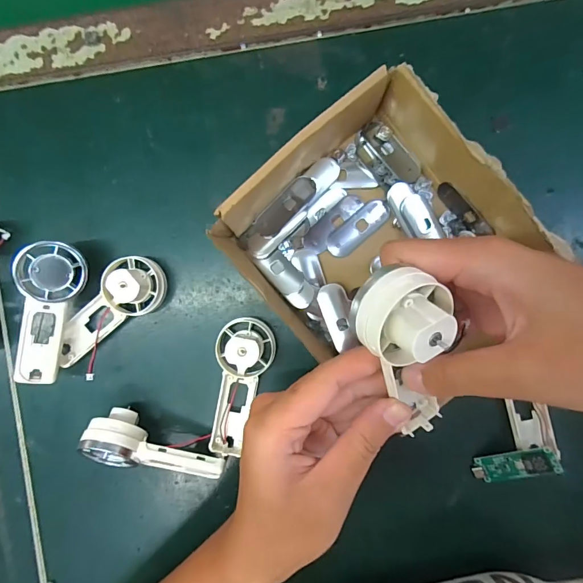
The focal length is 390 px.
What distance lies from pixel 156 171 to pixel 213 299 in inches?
3.89

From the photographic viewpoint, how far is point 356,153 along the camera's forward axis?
0.858 ft

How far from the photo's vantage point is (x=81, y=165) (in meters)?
0.27

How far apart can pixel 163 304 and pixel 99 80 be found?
0.16m

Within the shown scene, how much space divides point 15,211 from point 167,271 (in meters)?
0.12

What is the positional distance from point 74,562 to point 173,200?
275mm

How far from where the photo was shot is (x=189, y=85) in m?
0.27

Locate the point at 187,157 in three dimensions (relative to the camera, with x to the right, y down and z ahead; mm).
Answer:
(-73, -94, 272)

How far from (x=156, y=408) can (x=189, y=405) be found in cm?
2.6

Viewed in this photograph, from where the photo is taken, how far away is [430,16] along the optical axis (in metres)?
0.26

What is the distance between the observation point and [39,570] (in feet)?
0.91

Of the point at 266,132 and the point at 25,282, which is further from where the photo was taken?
the point at 266,132

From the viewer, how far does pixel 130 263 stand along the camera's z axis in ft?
0.85

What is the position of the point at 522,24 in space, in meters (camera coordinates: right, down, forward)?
(0.155, -0.179, 0.259)

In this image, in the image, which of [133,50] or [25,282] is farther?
[133,50]

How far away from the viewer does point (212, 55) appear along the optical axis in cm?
26.8

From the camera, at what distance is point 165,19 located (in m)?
0.27

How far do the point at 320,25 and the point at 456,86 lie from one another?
10.2 centimetres

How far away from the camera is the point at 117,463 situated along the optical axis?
260 mm

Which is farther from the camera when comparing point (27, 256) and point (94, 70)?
point (94, 70)

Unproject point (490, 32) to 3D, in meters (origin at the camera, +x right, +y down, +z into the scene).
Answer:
(0.135, -0.176, 0.261)
